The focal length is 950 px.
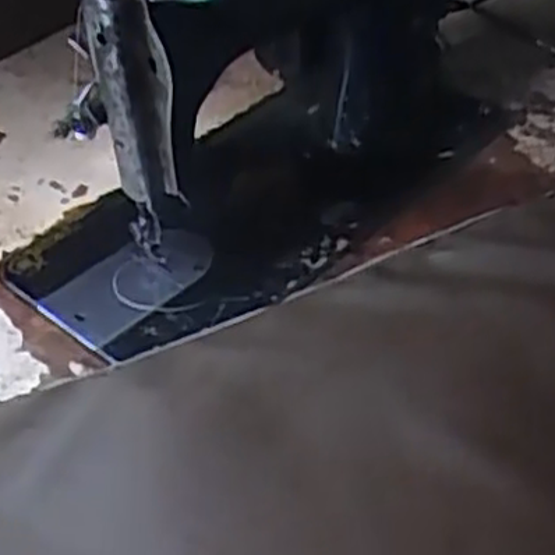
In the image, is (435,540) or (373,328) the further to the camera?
(373,328)

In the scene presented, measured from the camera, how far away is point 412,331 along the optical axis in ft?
1.682

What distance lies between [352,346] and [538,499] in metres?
0.118

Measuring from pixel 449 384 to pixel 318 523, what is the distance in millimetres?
111

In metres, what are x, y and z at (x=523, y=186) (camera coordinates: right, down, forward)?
(0.174, -0.065, 0.674)

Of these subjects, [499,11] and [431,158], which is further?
[499,11]

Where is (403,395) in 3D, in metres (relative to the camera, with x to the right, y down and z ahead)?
(0.063, 0.059, 0.477)

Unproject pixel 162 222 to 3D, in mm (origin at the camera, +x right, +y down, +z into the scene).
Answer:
(-79, -38, 649)

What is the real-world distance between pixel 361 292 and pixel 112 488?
0.193 metres

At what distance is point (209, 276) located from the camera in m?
0.627

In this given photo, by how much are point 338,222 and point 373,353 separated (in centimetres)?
18.3

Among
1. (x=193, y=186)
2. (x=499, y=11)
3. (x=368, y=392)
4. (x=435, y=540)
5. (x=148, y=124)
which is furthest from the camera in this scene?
(x=499, y=11)

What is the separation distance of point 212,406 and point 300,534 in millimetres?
86

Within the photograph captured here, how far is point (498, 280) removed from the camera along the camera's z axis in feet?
1.809

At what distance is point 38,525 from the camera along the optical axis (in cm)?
42.4

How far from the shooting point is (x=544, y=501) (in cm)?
45.6

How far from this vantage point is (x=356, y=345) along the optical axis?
503 millimetres

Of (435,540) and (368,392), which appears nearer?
(435,540)

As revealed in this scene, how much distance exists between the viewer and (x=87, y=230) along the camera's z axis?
0.666m

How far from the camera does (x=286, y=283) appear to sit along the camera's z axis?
2.010 feet

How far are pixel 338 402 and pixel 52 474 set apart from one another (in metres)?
0.142

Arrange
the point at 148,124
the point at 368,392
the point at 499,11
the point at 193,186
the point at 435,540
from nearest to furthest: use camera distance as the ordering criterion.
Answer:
1. the point at 435,540
2. the point at 368,392
3. the point at 148,124
4. the point at 193,186
5. the point at 499,11

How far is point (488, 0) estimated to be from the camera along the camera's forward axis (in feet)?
2.613
